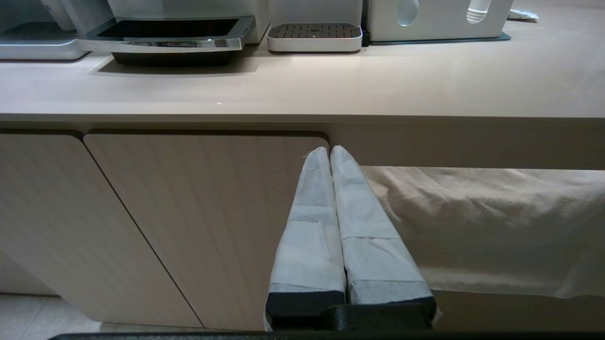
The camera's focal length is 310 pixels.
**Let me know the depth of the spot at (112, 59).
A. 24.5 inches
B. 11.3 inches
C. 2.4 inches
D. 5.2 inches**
A

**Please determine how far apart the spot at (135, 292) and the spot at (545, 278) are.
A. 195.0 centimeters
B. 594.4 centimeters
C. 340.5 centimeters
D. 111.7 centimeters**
D

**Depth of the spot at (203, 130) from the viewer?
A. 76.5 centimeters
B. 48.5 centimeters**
B

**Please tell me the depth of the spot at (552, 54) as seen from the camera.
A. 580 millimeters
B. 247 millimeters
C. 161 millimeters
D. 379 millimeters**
A

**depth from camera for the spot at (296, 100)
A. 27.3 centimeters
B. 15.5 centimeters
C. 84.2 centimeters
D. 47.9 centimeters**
D

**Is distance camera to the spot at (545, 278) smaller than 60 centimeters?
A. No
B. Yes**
A

